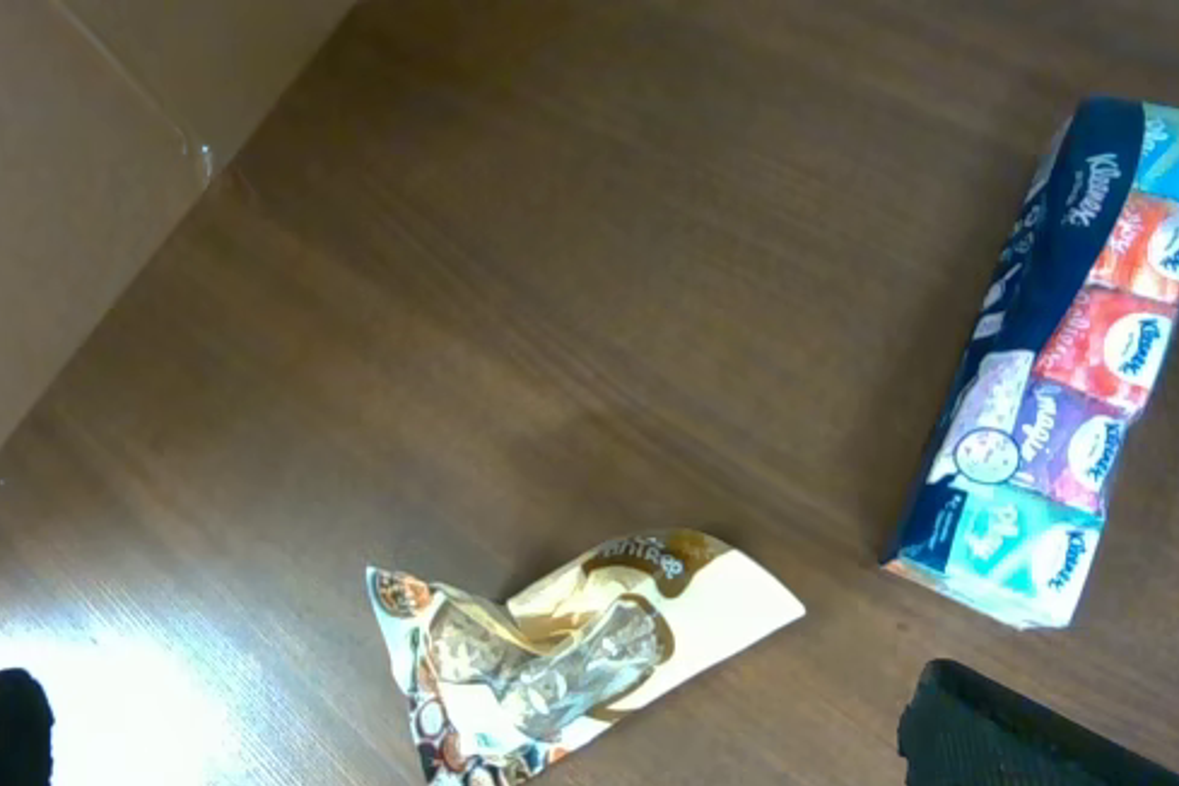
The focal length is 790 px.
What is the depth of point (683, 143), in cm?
50.9
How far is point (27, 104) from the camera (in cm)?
45.1
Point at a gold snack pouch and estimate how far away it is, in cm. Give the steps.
Pixel: (524, 673)
Endpoints: (407, 696), (778, 583)
Size in pixels = √((778 − 407)² + (696 − 583)²) = 388 px
Actual size ≈ 19.6 cm
Distance = focal length × actual size ÷ size in pixels = 790 × 19.6 ÷ 388 = 39.9 cm
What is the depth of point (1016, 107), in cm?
46.7
